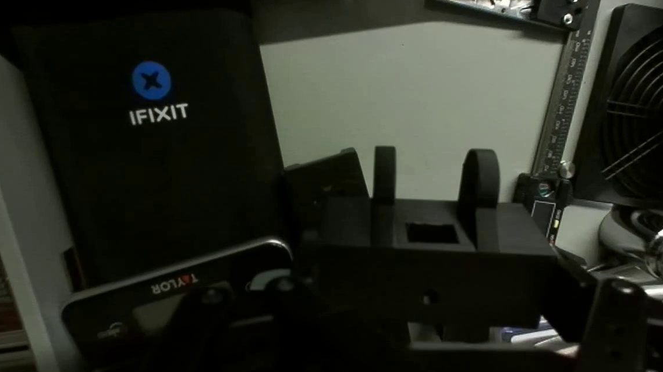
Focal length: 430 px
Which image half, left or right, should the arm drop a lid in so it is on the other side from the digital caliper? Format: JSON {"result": "left"}
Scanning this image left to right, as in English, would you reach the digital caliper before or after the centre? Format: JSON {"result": "after"}
